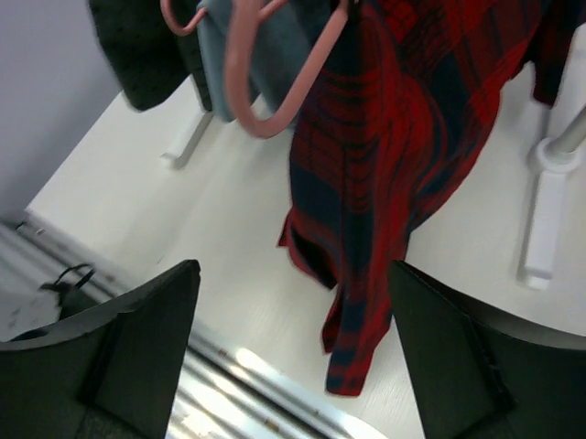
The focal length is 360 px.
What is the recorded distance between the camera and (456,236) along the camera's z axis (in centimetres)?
47.6

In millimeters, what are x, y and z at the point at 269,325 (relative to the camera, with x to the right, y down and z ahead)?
(-36, 134, 473)

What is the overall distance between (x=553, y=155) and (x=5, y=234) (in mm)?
833

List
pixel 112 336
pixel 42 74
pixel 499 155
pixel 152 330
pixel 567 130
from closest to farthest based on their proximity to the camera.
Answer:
pixel 112 336, pixel 152 330, pixel 567 130, pixel 499 155, pixel 42 74

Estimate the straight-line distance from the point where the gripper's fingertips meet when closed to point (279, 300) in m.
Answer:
0.345

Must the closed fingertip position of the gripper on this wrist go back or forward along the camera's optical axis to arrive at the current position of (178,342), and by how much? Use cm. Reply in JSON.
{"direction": "back", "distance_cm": 2.6}

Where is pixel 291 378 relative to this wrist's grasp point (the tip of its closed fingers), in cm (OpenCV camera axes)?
(-0.5, 17.3, 29.5)

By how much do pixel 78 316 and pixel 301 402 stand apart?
0.398 m

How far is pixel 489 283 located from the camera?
1.471 ft

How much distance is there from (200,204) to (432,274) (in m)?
0.351

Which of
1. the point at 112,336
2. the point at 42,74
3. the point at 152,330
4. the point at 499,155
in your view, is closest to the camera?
the point at 112,336

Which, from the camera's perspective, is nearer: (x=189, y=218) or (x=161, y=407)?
(x=161, y=407)

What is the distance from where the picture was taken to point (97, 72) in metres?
0.664

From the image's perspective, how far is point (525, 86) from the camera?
0.540 meters

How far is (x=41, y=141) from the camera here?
24.72 inches

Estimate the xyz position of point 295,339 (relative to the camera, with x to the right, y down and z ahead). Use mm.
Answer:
(-2, 150, 462)

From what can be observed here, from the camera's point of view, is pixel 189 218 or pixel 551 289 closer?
pixel 551 289

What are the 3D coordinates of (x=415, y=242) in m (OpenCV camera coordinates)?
(0.159, 0.026, 0.481)

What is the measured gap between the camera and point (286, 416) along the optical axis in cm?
42.9

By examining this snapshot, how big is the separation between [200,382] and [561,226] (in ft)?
1.667

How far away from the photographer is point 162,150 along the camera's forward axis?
608mm

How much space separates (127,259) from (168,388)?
478mm

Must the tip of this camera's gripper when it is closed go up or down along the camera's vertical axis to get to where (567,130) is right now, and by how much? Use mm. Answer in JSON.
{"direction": "up", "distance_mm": 132}

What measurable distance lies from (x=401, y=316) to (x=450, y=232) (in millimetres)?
386

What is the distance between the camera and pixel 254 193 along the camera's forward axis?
549 millimetres

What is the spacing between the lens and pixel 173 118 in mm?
630

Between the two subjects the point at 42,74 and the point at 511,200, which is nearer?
the point at 511,200
